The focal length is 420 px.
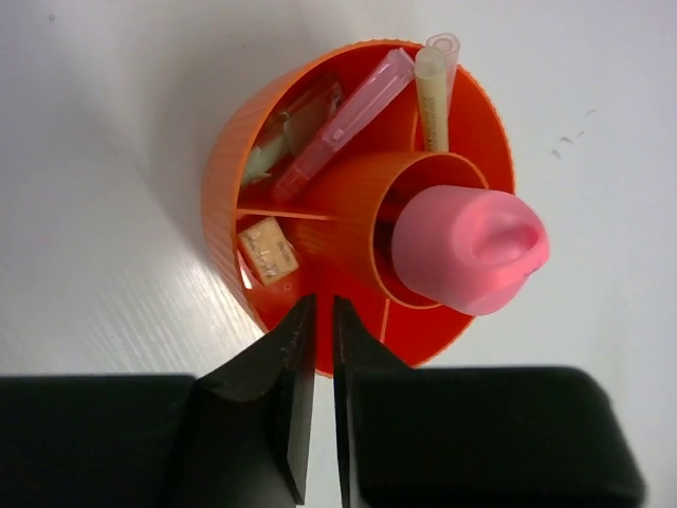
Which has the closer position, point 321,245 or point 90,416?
point 90,416

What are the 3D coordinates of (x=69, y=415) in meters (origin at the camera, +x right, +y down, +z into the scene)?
(-0.022, 0.013, 0.032)

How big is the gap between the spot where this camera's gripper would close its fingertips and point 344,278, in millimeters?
62

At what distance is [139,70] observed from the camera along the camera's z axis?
7.96 inches

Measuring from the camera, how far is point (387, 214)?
0.15 metres

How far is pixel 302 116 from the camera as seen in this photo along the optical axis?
0.19 m

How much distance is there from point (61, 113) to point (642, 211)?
1.792ft

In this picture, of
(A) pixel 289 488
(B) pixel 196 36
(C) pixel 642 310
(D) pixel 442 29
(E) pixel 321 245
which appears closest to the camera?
(A) pixel 289 488

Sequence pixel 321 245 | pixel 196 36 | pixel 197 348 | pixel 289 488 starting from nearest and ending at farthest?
pixel 289 488 → pixel 321 245 → pixel 196 36 → pixel 197 348

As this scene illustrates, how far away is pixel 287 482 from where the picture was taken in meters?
0.08

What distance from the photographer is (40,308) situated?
0.661 feet

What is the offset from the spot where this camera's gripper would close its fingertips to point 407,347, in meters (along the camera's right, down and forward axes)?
(0.040, 0.029, 0.063)

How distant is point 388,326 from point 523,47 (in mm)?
254

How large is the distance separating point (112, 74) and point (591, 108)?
1.290 ft

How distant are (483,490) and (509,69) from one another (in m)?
0.35

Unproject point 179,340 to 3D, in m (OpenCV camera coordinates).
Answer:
(-0.094, 0.049, 0.238)

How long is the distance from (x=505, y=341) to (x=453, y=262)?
29.8cm

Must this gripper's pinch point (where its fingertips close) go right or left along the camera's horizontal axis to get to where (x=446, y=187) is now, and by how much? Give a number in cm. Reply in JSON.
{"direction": "right", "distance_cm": 4.3}

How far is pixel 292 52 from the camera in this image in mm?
238

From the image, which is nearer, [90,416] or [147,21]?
[90,416]

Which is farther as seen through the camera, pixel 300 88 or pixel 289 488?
pixel 300 88

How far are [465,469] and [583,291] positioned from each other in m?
0.48

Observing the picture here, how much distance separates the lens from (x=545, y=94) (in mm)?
347

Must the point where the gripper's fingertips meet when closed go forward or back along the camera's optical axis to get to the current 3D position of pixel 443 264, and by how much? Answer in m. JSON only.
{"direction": "back", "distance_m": 0.022}

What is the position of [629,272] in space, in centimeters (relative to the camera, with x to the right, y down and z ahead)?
(33.6, 2.1, 48.0)

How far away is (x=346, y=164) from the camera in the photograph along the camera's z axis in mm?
180

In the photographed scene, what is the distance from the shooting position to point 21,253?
0.19 meters
